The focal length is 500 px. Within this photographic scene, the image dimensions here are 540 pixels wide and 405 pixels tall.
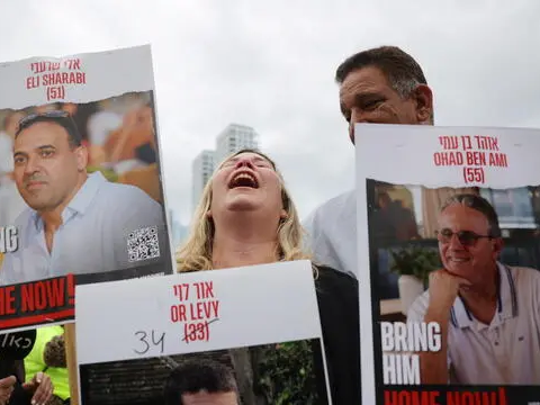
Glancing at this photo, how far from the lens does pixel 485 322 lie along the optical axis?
1.10 meters

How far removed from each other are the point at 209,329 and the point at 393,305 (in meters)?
0.40

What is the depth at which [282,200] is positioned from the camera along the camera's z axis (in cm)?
183

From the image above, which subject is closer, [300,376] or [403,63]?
[300,376]

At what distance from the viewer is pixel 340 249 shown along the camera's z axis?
1.86 metres

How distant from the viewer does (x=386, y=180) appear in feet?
3.83

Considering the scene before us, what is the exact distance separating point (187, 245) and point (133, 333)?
672 millimetres

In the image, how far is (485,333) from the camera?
1094 millimetres

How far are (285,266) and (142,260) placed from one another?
407 mm

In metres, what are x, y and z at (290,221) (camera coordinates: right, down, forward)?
(0.07, 0.07, 1.74)

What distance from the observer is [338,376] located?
1.26m

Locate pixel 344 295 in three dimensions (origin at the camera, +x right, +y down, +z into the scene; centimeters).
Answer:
(22, 27, 146)

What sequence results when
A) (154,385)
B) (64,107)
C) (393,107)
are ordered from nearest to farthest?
(154,385), (64,107), (393,107)

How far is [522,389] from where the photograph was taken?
3.51 feet

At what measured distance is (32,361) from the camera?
2.62 m

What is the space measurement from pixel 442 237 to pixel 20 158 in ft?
3.71

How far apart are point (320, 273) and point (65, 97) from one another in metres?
0.92

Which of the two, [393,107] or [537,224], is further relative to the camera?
[393,107]

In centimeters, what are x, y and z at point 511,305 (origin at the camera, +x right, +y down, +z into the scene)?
(53, 23, 111)

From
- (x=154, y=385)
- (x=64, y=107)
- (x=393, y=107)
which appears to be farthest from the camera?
(x=393, y=107)

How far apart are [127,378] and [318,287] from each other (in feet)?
2.07

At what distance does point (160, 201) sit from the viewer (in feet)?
4.42

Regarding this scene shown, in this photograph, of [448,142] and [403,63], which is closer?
[448,142]
